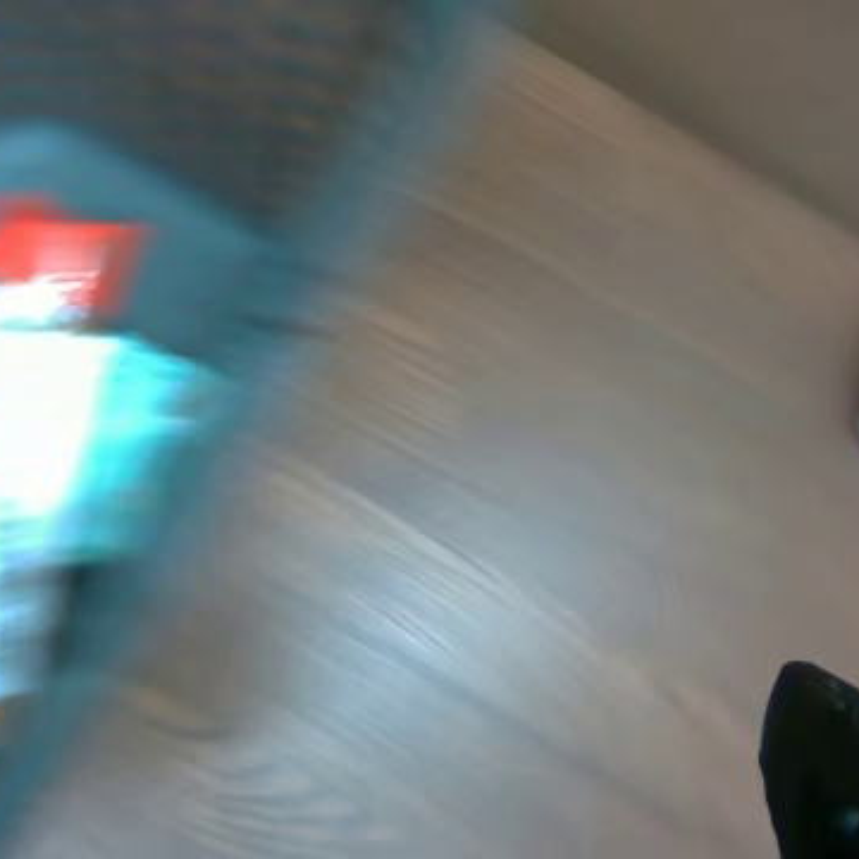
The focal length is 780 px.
Relative to my fingers, the red-ended package at 32,246 is on my left.
The approach-axis offset between the TCP and the red-ended package at 32,246 is 382 millimetres.
